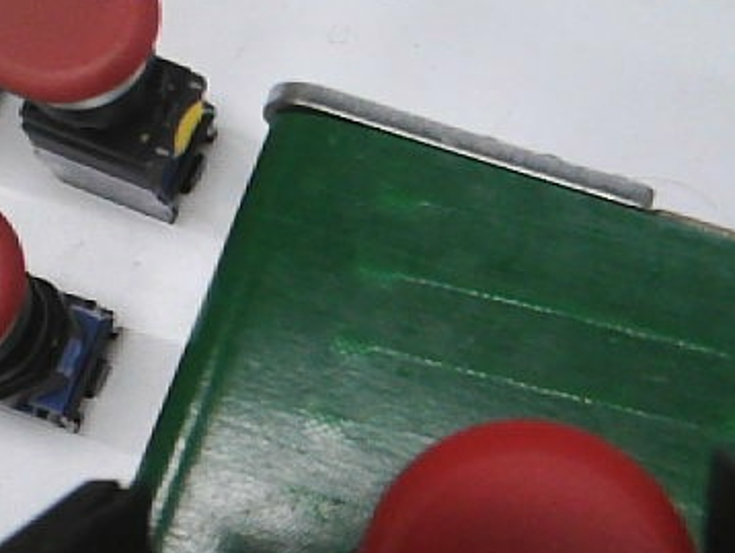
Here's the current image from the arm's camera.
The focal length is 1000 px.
Looking through the camera, the spot at pixel (214, 317) is about 0.193 m away.
Looking through the camera, the spot at pixel (243, 506) is about 0.182 m away.
Looking through the camera, the spot at pixel (651, 362) is about 0.188 m away.
Looking through the camera, the spot at pixel (508, 243) is about 0.195 m away.
Looking through the camera, the spot at pixel (491, 89) is about 0.281 m away.
Looking through the camera, the spot at pixel (512, 120) is about 0.278 m away.
The range from the camera to the spot at pixel (29, 488) is 0.250 m.
The direct distance between the spot at pixel (214, 317) and the spot at pixel (508, 243) works out to 0.058 m.
